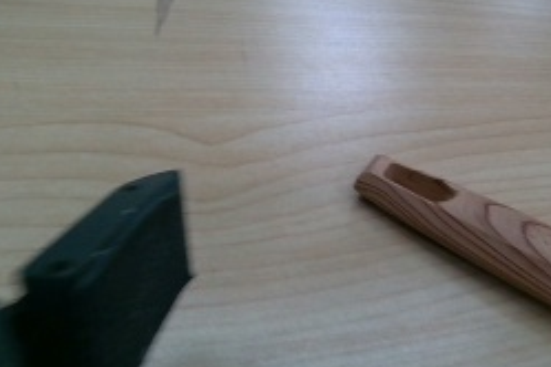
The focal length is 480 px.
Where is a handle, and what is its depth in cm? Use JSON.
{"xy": [532, 255], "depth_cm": 13.7}
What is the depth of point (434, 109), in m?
0.20
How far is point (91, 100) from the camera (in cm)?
17.4
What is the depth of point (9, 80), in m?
0.17
